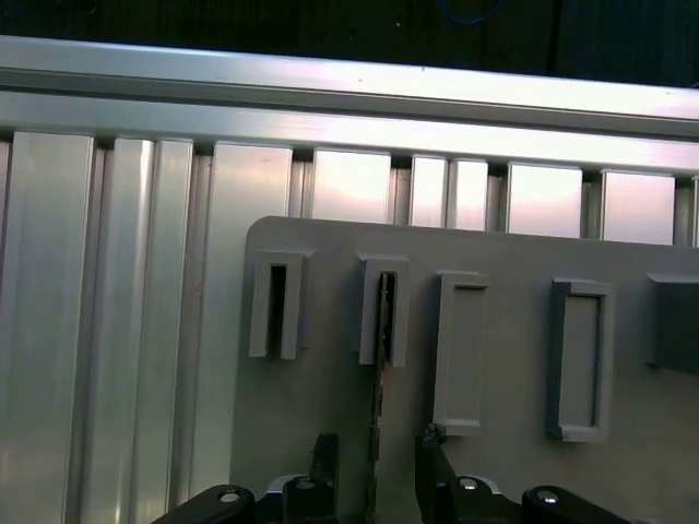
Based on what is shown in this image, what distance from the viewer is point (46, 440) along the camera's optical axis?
0.167m

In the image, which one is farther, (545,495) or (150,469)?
(150,469)

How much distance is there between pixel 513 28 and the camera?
1013 mm

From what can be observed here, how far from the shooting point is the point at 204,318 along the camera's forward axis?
0.169 metres

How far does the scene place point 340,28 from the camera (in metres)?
0.992

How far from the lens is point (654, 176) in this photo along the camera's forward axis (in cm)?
17.8

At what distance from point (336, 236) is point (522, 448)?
10.9 cm

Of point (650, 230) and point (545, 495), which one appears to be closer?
point (545, 495)

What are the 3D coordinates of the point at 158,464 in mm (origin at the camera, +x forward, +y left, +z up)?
(169, 75, -78)

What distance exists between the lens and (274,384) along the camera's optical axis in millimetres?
164

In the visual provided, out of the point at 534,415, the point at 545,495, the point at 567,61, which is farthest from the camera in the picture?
the point at 567,61

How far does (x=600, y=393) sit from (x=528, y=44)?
108.5 cm

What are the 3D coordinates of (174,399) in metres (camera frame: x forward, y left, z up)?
(0.170, 0.069, -0.052)

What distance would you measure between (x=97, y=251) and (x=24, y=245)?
28 mm

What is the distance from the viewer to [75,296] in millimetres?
169

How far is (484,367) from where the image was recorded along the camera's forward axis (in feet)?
0.544

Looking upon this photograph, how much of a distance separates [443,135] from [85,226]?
0.147 metres

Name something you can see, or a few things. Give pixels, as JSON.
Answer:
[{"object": "grey fixture plate", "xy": [501, 481]}]
